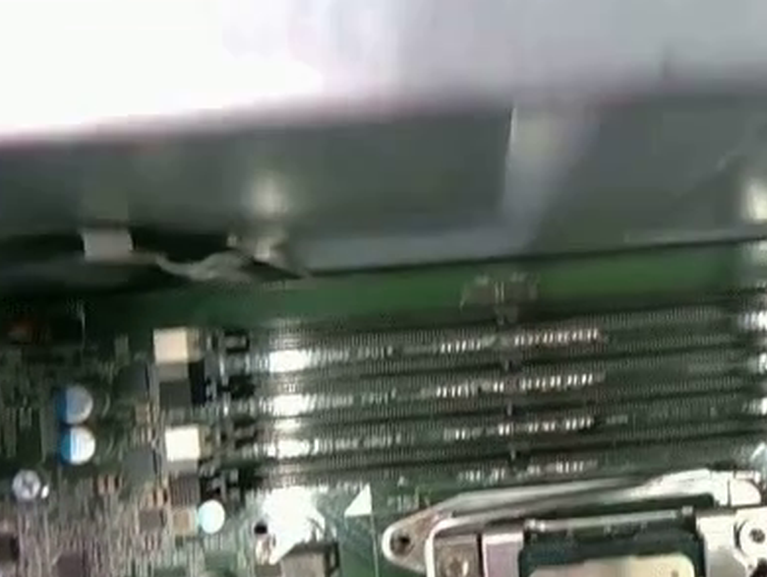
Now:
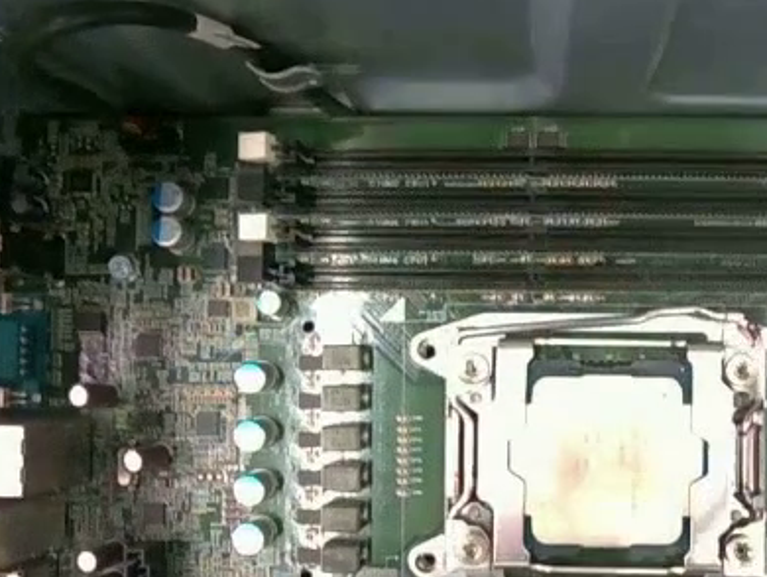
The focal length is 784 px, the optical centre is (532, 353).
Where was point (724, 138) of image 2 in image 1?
[716, 272]
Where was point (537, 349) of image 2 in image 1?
[527, 534]
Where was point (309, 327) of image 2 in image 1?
[262, 530]
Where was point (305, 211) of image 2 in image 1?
[242, 402]
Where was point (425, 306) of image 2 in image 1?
[394, 492]
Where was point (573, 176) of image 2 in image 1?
[549, 331]
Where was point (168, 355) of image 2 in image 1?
out of view
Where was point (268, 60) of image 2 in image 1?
[178, 252]
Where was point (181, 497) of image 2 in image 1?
out of view
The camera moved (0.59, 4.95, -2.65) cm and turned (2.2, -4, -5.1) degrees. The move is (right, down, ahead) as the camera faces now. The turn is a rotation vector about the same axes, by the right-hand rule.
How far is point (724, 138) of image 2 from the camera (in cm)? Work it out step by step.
In image 1: (716, 272)
Lens distortion: small
Without the rotation = (716, 272) rotated by (-2.2, 4, 5.1) degrees = (779, 320)
Shift in y = 320 − 138 = 182 px
Pixels from centre = 320 − 353 = -33 px
Depth = (focal length × move down − pixels from centre × move ahead) ÷ shift = (784 × 4.95 − (-33) × (-2.65)) ÷ 182 = (3880.8 − 87.45) ÷ 182 = 3793.35 ÷ 182 = 20.8 cm
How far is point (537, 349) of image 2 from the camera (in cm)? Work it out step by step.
In image 1: (527, 534)
Lens distortion: small
Without the rotation = (527, 534) rotated by (-2.2, 4, 5.1) degrees = (564, 568)
Shift in y = 568 − 349 = 219 px
Pixels from centre = 568 − 353 = 215 px
Depth = (focal length × move down − pixels from centre × move ahead) ÷ shift = (784 × 4.95 − 215 × (-2.65)) ÷ 219 = (3880.8 − (-569.75)) ÷ 219 = 4450.55 ÷ 219 = 20.3 cm
